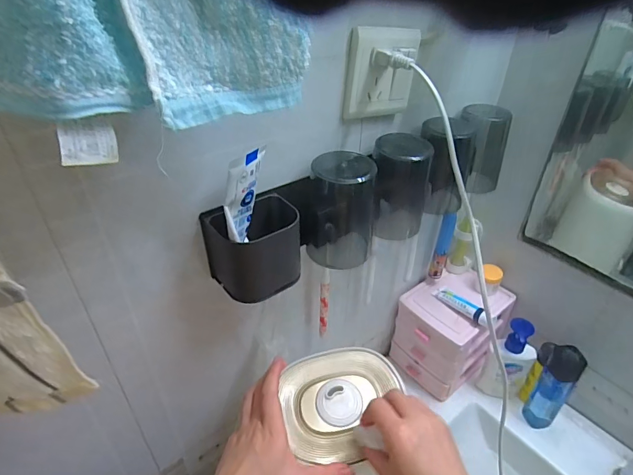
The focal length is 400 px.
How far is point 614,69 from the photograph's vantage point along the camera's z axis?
2.526 ft

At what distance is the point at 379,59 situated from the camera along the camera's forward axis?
376mm

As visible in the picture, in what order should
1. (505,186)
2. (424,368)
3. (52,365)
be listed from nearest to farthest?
1. (52,365)
2. (505,186)
3. (424,368)

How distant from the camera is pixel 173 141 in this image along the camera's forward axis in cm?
32.1

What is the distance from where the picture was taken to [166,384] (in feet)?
1.421

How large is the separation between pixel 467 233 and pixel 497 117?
0.245m

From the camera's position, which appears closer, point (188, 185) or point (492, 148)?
point (188, 185)

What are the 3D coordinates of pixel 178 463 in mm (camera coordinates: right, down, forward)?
(-175, 288, 519)

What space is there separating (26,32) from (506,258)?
67.7 centimetres

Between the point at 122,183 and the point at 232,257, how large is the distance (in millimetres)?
104

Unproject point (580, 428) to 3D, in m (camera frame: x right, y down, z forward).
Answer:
(0.439, 0.317, 0.633)

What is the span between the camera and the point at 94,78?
7.20 inches

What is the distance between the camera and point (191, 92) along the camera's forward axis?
0.225 metres

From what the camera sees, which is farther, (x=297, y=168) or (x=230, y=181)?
(x=297, y=168)

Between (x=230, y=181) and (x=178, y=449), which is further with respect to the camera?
(x=178, y=449)

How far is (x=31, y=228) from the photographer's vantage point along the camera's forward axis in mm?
285

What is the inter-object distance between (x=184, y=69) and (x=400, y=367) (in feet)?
2.133

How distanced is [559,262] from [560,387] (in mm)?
196

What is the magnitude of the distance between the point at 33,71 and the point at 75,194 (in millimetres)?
137

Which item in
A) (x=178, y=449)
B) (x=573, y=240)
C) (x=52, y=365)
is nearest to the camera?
(x=52, y=365)

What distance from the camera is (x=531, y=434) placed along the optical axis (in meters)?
0.647

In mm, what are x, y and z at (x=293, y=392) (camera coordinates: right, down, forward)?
(-25, 169, 436)

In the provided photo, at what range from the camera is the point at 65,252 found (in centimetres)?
30.4
